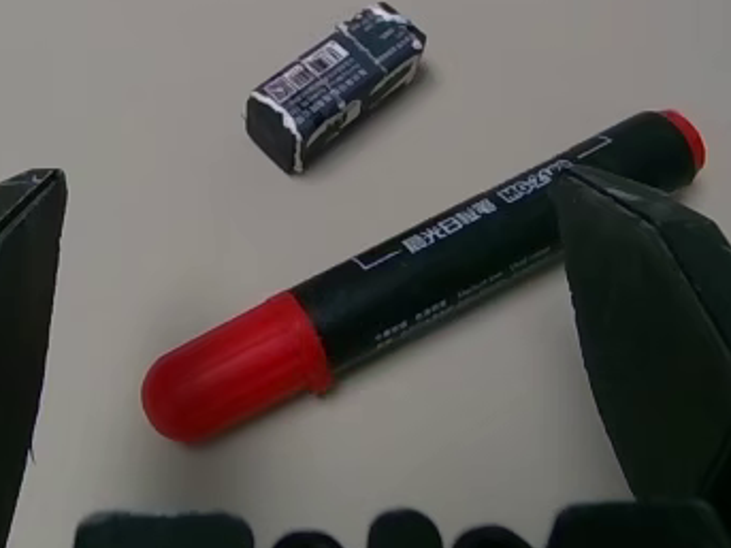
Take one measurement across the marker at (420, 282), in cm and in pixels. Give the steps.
Actual size: about 12.1 cm
Opposite edges: (149, 419), (701, 141)
Apparent size = sqrt((701 - 149)^2 + (419 - 141)^2) = 618 px
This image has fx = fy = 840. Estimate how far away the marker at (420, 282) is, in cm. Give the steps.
Depth = focal length * actual size / apparent size = 840 * 12.1 / 618 = 16.4 cm
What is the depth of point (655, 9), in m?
0.204
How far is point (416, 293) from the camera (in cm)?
15.2
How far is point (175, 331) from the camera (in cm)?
16.3
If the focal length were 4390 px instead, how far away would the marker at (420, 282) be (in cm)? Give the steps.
Depth = focal length * actual size / apparent size = 4390 * 12.1 / 618 = 86.0 cm
